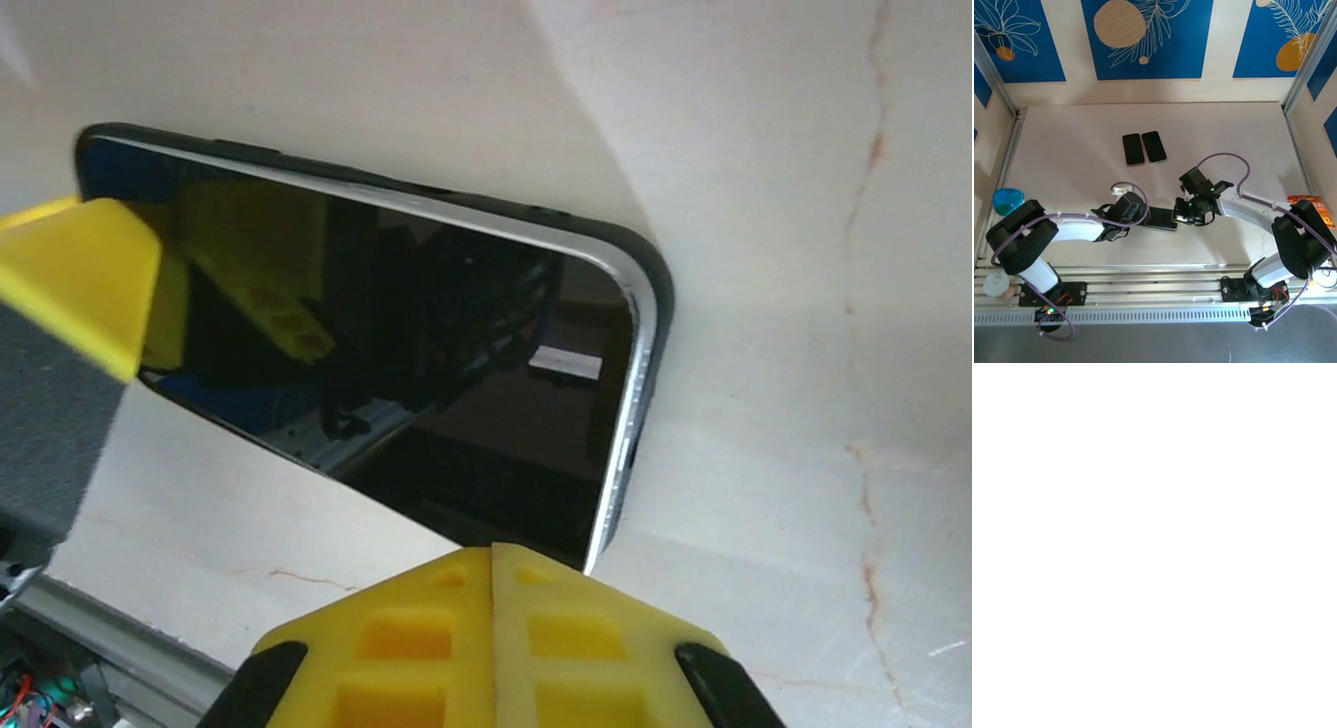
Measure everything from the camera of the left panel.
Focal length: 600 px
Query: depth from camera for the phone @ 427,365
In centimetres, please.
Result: 12.4
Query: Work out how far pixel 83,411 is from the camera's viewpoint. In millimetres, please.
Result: 120
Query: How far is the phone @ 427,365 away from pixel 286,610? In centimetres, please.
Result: 13.0
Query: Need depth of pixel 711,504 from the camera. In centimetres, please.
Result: 11.4
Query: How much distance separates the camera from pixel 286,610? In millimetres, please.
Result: 205
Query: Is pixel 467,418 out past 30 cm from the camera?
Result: No.
